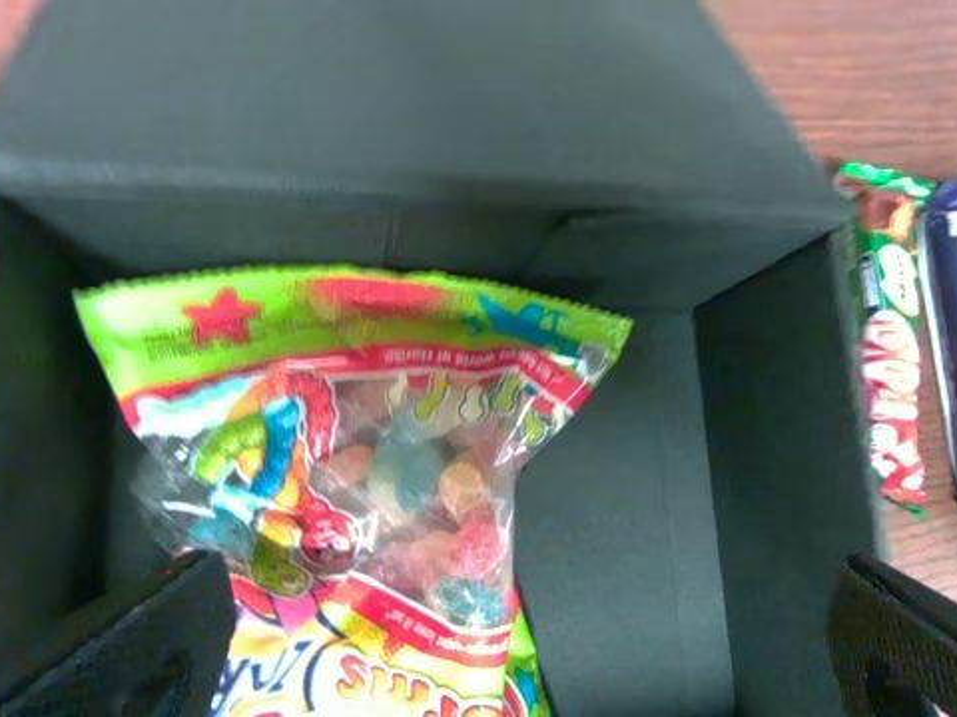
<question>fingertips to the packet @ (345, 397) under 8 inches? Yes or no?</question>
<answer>yes</answer>
